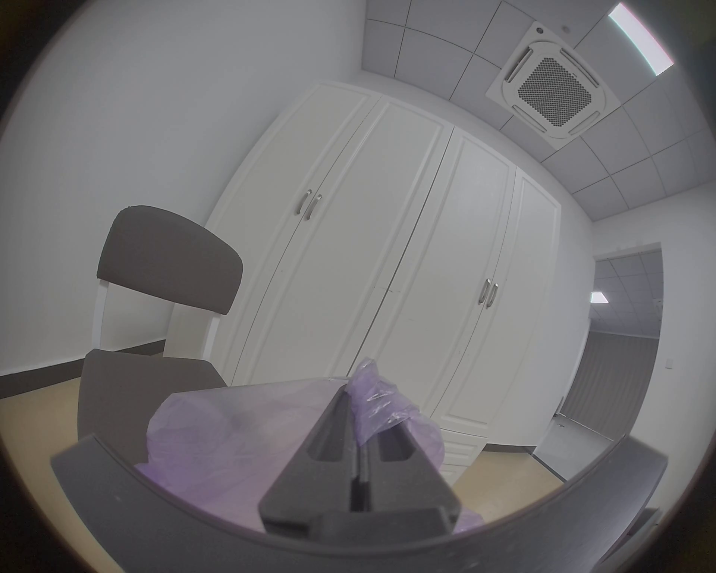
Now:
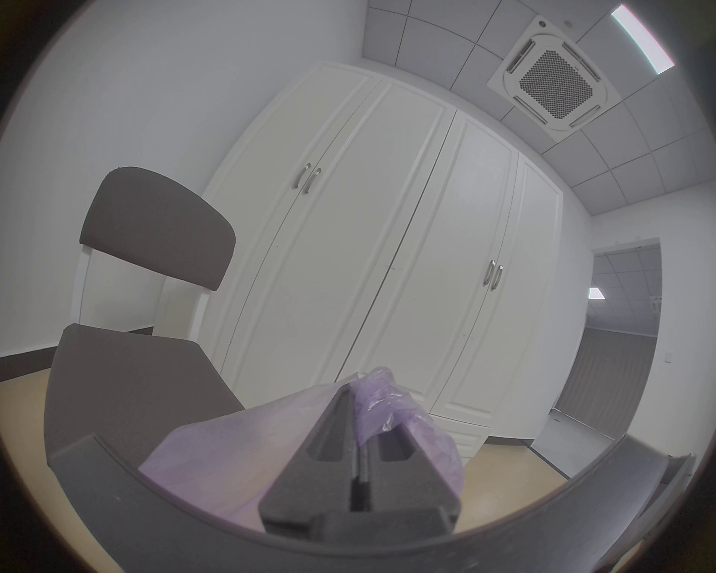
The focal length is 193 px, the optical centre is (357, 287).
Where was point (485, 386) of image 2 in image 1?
[481, 399]
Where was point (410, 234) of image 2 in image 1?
[406, 257]
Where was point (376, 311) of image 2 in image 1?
[375, 331]
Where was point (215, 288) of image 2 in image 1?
[225, 312]
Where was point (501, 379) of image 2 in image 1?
[497, 392]
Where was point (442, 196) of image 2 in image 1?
[438, 218]
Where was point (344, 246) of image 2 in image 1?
[344, 270]
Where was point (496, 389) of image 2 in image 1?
[492, 401]
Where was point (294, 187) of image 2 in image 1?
[296, 213]
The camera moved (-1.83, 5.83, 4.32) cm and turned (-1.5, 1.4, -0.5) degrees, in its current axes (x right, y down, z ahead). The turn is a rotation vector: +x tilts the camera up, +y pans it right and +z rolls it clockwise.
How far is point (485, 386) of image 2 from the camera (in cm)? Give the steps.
In image 1: (481, 399)
Lens distortion: too large to triangulate
Estimated depth ≈ 67.1 cm
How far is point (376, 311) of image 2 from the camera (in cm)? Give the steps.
In image 1: (375, 331)
Lens distortion: small
Without the rotation = (375, 331) rotated by (1.5, -1.4, 0.5) degrees = (370, 326)
Disparity in y = 326 - 311 = 15 px
Pixels from centre = 326 - 287 = 39 px
Depth = (focal length * move down - pixels from centre * move ahead) / disparity = (193 * 5.83 - 39 * 4.32) / 15 = (1125.19 - 168.48) / 15 = 956.71 / 15 = 63.8 cm
